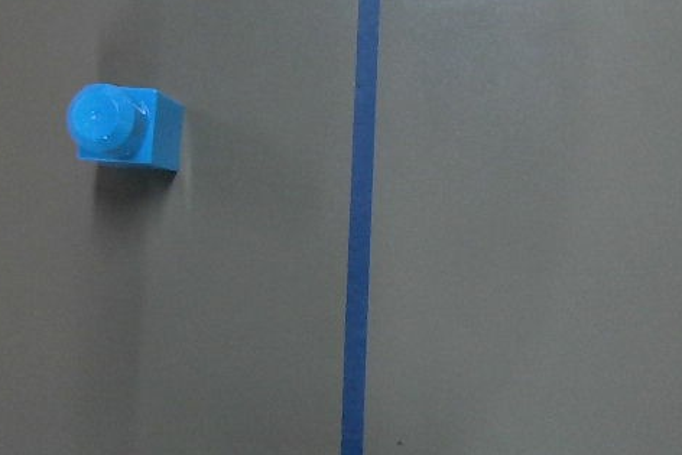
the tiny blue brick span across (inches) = 1.3
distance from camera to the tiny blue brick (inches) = 10.1
